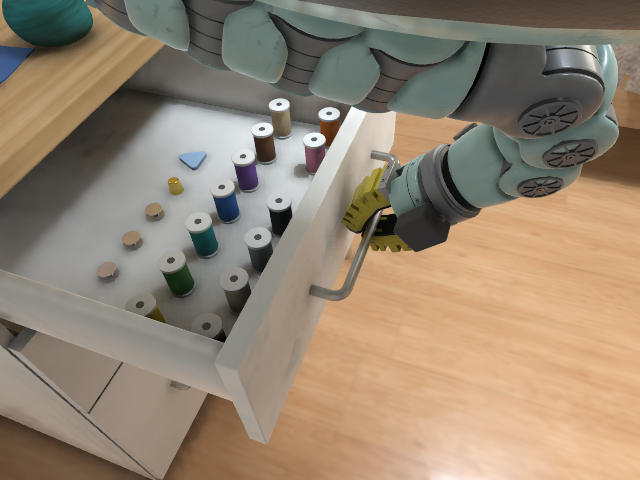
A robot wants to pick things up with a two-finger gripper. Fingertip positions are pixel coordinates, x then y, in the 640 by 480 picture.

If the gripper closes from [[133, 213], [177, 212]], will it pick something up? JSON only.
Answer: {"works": true}

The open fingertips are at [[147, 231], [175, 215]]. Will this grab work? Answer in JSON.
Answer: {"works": false, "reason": "slips"}

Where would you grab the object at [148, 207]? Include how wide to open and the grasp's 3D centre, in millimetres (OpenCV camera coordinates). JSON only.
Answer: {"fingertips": [[138, 220], [171, 208]], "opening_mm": 41, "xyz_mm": [-198, -31, 590]}

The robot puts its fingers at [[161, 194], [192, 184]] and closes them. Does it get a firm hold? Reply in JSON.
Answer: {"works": true}

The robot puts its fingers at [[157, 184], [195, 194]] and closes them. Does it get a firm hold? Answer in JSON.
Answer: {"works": true}

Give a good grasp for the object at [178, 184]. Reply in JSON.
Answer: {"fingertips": [[162, 194], [191, 184]]}

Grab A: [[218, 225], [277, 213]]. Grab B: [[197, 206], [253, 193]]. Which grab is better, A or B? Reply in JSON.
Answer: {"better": "B", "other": "slips"}

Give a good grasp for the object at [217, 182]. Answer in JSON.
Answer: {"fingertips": [[206, 211], [247, 200]]}

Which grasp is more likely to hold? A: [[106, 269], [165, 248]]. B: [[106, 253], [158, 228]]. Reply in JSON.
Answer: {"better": "B", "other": "misses"}

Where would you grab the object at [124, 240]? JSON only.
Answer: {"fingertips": [[116, 250], [150, 234]]}

